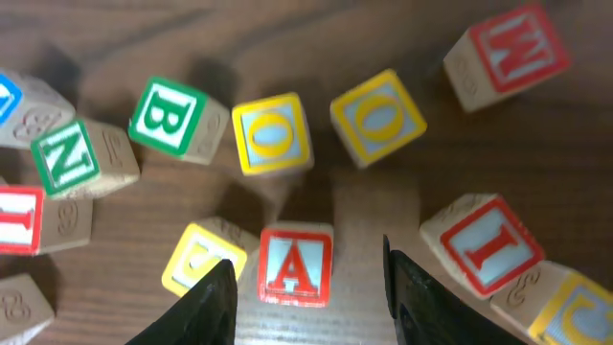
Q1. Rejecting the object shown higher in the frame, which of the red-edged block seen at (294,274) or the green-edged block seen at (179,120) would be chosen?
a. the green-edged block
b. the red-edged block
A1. b.

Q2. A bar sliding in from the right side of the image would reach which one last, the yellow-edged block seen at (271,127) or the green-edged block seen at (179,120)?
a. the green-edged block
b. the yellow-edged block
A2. a.

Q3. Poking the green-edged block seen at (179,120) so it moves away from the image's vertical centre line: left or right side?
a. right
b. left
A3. a.

